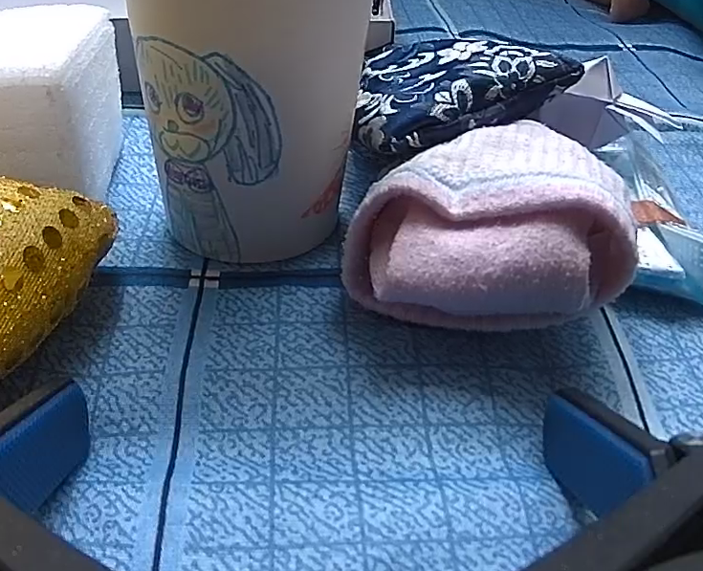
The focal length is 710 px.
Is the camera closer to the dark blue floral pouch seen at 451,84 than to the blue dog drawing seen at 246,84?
No
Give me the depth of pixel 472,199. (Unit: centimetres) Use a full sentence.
Pixel 472,199 appears at a camera distance of 17 centimetres.
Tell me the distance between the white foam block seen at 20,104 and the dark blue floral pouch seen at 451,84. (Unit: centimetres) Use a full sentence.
distance from the white foam block seen at 20,104 to the dark blue floral pouch seen at 451,84 is roughly 12 centimetres
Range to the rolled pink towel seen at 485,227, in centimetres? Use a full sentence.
The depth of the rolled pink towel seen at 485,227 is 17 centimetres.
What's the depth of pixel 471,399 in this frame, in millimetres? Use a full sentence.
Relative to the camera, pixel 471,399 sits at a depth of 163 millimetres.
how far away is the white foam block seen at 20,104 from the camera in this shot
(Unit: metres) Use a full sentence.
From where the picture was taken, the white foam block seen at 20,104 is about 0.17 metres away.
